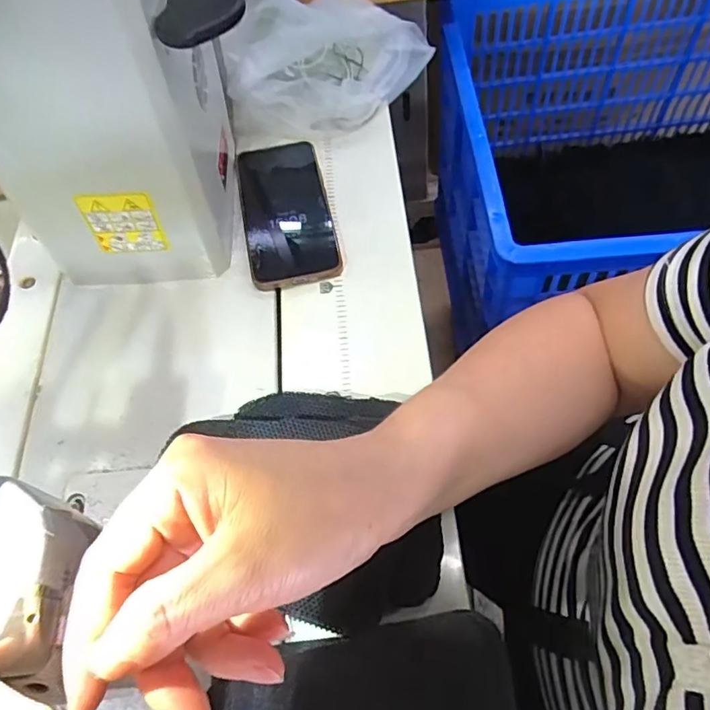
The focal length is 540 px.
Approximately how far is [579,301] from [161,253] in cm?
30.3

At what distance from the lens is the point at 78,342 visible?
42.3 centimetres

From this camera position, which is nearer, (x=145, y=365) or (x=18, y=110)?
(x=18, y=110)

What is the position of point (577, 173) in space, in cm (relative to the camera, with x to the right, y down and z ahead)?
(37.1, -30.2, 88.8)

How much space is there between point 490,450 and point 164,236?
28.4 centimetres

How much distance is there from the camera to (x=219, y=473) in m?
0.185

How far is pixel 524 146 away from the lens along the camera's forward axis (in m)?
0.907

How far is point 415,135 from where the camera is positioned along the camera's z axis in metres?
1.069

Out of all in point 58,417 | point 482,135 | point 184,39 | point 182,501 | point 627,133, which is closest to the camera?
point 182,501

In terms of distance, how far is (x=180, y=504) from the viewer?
184 millimetres

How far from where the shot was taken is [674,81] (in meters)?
0.839

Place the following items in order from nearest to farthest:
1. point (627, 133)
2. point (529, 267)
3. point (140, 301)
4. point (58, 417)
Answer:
point (58, 417) < point (140, 301) < point (529, 267) < point (627, 133)

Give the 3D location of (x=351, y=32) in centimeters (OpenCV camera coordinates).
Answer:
(-0.3, -32.0, 52.5)

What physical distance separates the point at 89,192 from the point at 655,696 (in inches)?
15.91

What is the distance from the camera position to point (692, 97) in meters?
0.864

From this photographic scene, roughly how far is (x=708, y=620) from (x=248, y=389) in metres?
0.301

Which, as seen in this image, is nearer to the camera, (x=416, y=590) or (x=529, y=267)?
(x=416, y=590)

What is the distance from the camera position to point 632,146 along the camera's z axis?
36.26 inches

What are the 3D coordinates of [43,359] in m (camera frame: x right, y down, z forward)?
(-0.237, 0.003, 0.415)

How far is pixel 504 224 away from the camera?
54.1 centimetres

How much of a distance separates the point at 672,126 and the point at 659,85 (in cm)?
9.5

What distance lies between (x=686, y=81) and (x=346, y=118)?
2.165 ft
